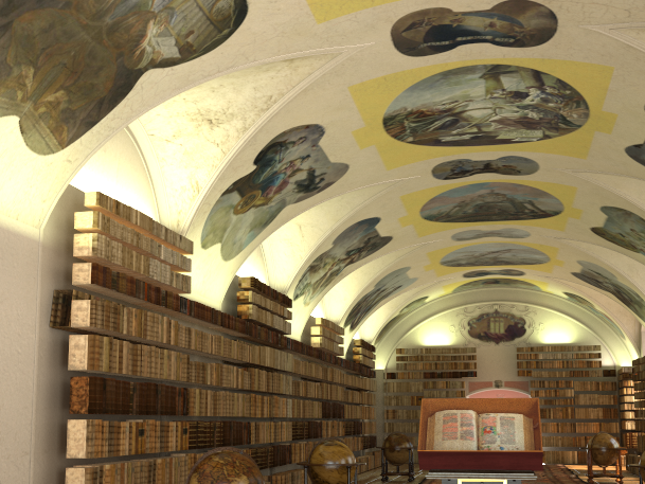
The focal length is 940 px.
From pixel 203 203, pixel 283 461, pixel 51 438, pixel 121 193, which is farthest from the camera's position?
pixel 283 461

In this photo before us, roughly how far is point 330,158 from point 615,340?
24581 mm

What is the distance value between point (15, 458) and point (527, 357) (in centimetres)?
3054

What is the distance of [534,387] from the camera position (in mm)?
38759

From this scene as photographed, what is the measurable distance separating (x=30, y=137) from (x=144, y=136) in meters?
4.59

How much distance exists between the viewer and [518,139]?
19.5 m

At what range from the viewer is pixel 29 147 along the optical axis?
11.2 metres

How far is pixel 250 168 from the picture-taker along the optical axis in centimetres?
1690

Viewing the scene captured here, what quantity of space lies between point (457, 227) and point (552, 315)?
1378cm

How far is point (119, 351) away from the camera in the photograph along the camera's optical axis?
13.0 metres

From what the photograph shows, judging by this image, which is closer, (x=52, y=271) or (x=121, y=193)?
(x=52, y=271)

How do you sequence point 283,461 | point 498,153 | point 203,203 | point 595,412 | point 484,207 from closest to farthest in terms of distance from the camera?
point 203,203, point 498,153, point 283,461, point 484,207, point 595,412

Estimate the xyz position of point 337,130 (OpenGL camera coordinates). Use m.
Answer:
(0.27, 2.04, -17.41)

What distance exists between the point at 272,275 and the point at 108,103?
12.4 metres

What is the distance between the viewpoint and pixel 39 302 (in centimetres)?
1195

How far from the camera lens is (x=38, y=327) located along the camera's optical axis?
1188 centimetres

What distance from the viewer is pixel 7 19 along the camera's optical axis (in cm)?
962

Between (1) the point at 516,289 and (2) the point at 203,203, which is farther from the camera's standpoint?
(1) the point at 516,289

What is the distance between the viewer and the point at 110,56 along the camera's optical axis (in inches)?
447

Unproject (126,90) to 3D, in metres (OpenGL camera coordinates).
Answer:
(-2.53, 1.95, -12.17)

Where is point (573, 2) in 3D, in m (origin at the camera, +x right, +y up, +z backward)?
(3.42, 3.26, -13.00)

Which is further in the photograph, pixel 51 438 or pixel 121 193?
pixel 121 193

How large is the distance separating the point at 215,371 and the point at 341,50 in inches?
255
